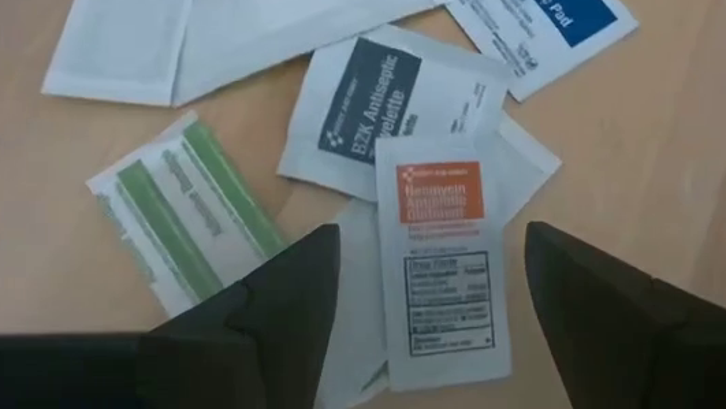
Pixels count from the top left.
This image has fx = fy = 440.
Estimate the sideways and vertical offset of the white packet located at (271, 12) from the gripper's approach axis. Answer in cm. 4.7 cm left and 5.2 cm up.
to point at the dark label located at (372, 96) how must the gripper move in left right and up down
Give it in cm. 1.7 cm left and 3.0 cm up.
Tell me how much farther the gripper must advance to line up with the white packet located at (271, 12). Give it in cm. 4.4 cm.
